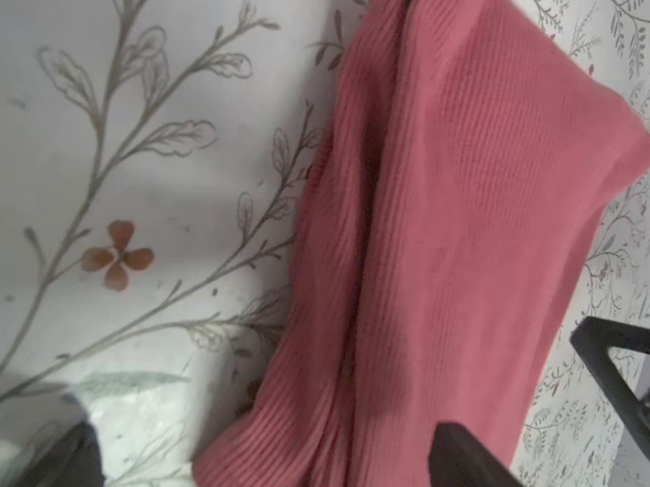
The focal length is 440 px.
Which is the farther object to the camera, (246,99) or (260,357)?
(260,357)

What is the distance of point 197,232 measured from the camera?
0.331ft

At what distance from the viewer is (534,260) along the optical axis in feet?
0.508

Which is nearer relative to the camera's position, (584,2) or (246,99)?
(246,99)

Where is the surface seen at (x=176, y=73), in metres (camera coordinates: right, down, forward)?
(-0.032, -0.034, 0.087)

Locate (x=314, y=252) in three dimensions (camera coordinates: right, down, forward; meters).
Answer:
(-0.004, 0.001, 0.111)

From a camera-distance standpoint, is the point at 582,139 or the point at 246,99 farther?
the point at 582,139

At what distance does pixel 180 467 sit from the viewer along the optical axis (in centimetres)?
11.7

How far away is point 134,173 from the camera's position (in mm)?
86

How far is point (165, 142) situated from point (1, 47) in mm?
33

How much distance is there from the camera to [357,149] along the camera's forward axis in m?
0.103

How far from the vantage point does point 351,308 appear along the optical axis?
0.110 metres

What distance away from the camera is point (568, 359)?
357 millimetres

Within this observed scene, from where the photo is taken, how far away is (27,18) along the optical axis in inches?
2.59

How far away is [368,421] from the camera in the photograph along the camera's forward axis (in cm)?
11.1

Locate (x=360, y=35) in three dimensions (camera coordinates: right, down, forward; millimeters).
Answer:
(8, -47, 102)

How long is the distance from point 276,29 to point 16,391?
9.1 centimetres

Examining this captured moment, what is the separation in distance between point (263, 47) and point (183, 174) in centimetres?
3.4

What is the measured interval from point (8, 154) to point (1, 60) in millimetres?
15

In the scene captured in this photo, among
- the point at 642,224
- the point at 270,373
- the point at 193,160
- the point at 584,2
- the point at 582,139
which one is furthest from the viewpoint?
the point at 642,224

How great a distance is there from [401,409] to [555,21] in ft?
0.605

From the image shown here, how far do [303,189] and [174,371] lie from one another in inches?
2.16

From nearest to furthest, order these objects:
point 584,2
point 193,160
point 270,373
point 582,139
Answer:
point 193,160, point 270,373, point 582,139, point 584,2
